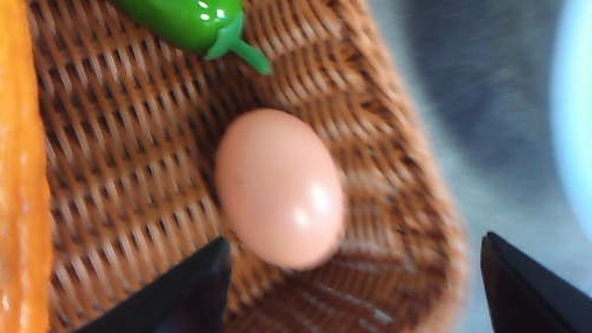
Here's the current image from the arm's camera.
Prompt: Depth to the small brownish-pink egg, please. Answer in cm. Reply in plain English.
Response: The depth is 18.6 centimeters.

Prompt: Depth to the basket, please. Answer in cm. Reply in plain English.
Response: The depth is 20.0 centimeters.

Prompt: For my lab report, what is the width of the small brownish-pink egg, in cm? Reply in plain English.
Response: 4.4 centimeters

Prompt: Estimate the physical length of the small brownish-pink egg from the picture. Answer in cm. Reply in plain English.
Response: It comes to about 6.2 centimeters.

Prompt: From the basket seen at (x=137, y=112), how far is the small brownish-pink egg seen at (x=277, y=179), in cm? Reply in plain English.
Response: My estimate is 6.1 centimeters.

